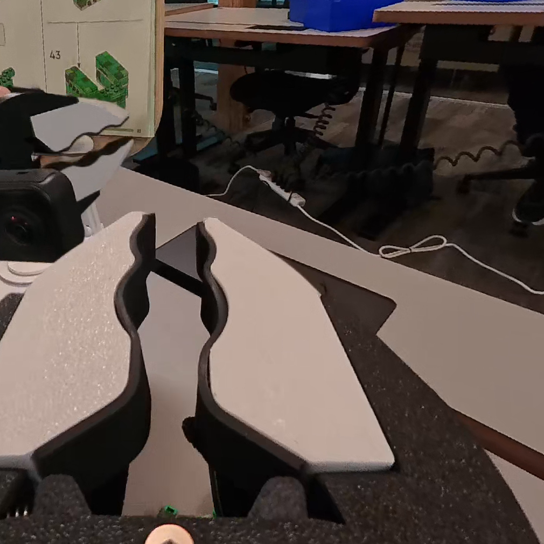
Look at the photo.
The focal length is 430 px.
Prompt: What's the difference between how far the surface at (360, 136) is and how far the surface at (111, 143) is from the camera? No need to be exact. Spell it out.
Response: One thousand six hundred sixty-four millimetres.

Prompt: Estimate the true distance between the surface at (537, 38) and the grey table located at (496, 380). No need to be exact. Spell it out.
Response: One thousand three hundred seventeen millimetres.

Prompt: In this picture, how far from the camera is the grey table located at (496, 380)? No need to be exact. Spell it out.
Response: Three hundred ninety-three millimetres.

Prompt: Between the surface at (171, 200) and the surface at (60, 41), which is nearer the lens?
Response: The surface at (60, 41).

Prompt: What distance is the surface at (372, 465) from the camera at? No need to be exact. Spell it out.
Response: Sixty-nine millimetres.

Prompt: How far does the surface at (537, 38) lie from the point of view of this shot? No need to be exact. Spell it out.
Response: One thousand three hundred fifty-seven millimetres.

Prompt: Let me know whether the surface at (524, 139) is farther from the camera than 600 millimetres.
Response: Yes.

